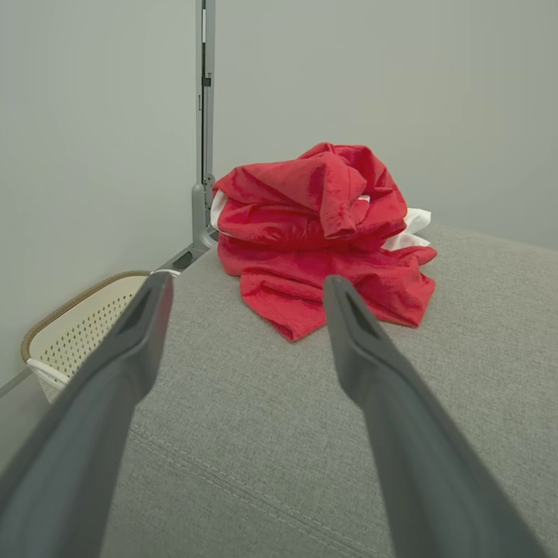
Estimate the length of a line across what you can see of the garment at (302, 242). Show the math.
True span ≈ 19.8 cm
Edges: (218, 252), (404, 231)
Span in the image = √((404 - 218)² + (252 - 231)²) = 187 px
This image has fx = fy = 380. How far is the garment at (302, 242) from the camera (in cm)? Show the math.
Depth = focal length × true span / span in the image = 380 × 19.8 / 187 = 40.2 cm
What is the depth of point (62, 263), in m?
0.651
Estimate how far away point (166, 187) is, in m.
0.876
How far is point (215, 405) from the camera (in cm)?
28.3
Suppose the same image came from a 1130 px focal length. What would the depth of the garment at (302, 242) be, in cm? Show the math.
Depth = focal length × true span / span in the image = 1130 × 19.8 / 187 = 119.6 cm
